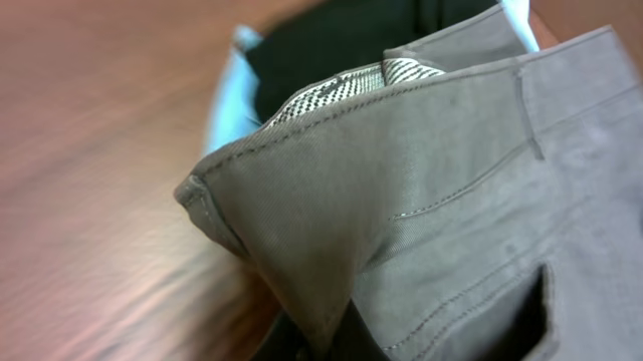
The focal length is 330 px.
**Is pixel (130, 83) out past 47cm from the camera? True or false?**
False

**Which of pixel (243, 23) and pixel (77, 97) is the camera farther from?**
pixel (243, 23)

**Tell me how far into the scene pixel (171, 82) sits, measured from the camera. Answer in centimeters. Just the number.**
19.9

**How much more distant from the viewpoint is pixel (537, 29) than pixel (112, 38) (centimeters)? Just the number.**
10.4

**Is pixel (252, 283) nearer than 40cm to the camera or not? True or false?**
True

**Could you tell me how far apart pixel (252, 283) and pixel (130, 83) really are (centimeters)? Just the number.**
13.8

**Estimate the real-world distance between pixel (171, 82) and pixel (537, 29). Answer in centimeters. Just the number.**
32.1

